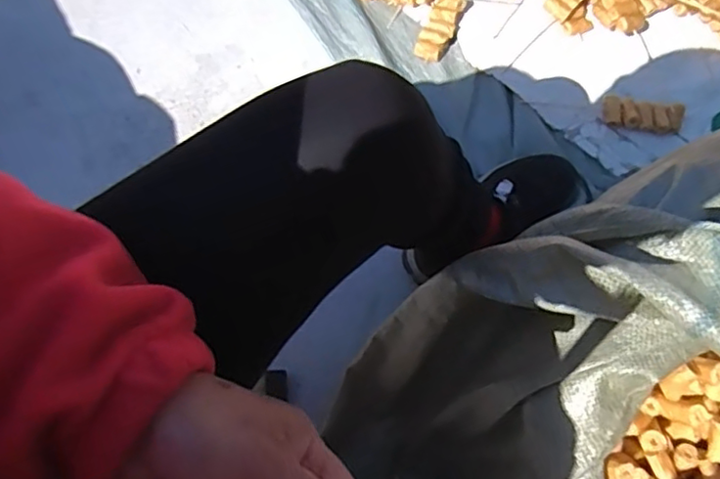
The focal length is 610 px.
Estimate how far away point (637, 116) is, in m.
0.80
